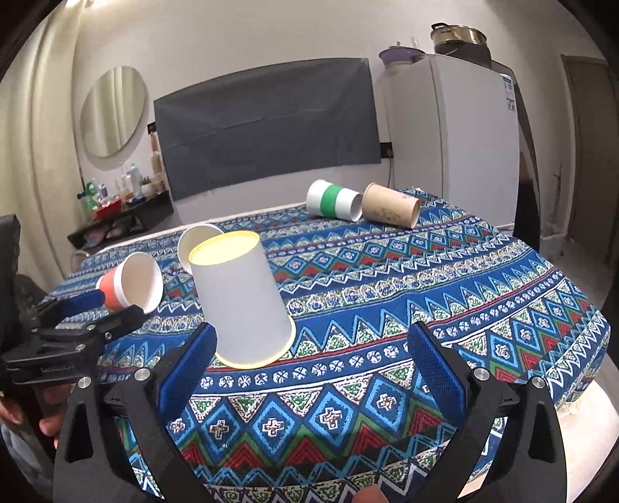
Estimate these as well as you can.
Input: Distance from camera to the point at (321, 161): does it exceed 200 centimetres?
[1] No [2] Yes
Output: [1] No
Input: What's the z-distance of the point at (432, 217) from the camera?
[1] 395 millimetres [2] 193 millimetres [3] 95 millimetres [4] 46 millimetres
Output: [1] 395 millimetres
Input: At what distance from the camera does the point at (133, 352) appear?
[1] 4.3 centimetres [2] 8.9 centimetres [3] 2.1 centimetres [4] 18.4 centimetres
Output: [4] 18.4 centimetres
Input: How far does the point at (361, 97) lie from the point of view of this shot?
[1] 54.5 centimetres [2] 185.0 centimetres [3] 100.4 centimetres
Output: [3] 100.4 centimetres
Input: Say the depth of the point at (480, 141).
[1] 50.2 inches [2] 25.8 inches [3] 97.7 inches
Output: [2] 25.8 inches
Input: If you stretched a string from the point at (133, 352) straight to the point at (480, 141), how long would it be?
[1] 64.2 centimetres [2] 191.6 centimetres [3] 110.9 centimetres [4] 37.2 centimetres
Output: [3] 110.9 centimetres
